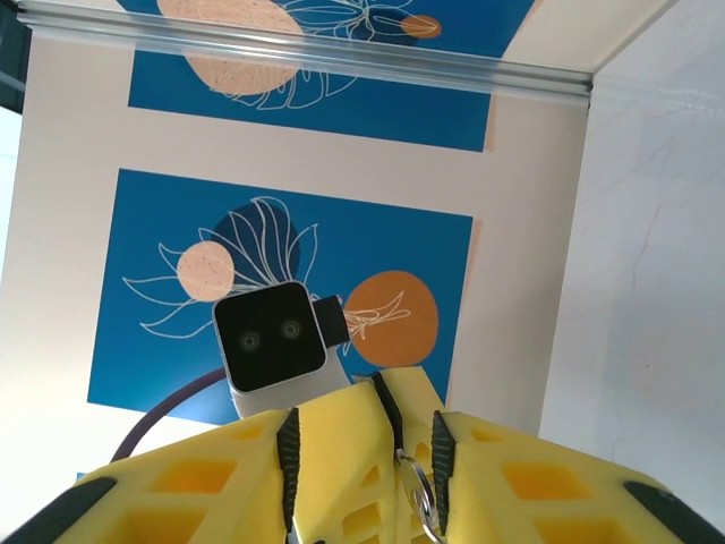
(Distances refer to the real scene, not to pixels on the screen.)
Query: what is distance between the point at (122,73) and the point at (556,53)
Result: 72.2 centimeters.
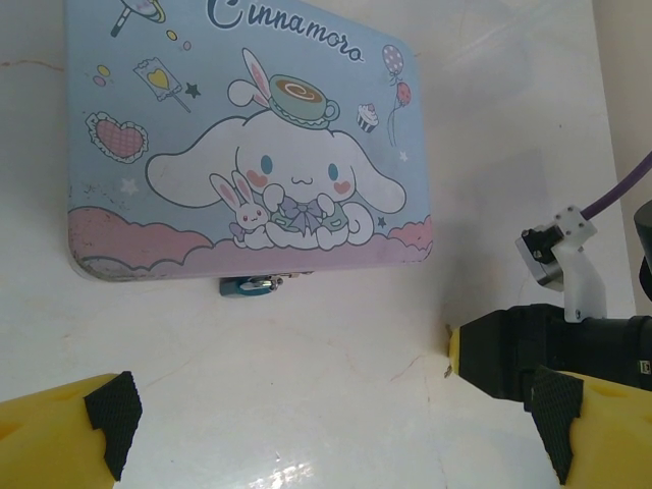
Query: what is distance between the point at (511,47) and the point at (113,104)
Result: 45.8 centimeters.
